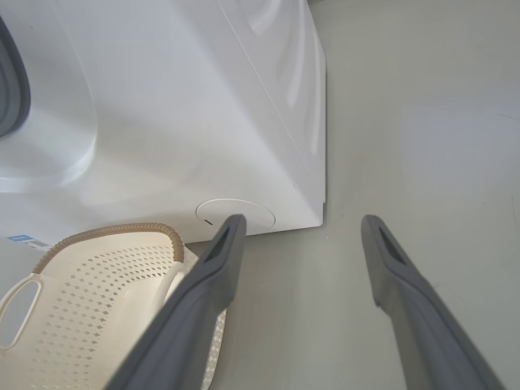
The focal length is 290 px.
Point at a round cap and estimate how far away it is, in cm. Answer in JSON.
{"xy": [255, 215], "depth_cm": 38.7}
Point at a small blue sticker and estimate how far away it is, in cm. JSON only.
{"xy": [20, 238], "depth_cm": 50.2}
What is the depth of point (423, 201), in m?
0.392
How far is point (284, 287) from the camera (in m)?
0.406
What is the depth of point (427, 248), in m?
0.360
